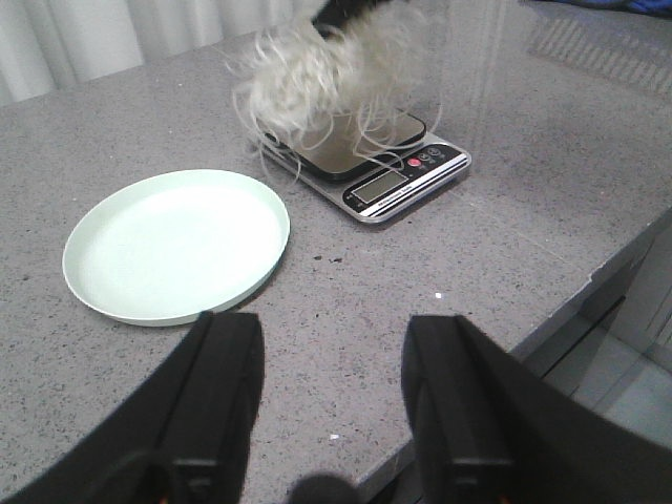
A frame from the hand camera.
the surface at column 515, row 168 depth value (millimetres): 527
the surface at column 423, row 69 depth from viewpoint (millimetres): 708
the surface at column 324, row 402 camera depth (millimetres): 335
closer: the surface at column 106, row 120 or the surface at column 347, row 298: surface at column 347, row 298
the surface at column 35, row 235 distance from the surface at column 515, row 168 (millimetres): 462
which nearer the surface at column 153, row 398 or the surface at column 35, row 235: surface at column 153, row 398
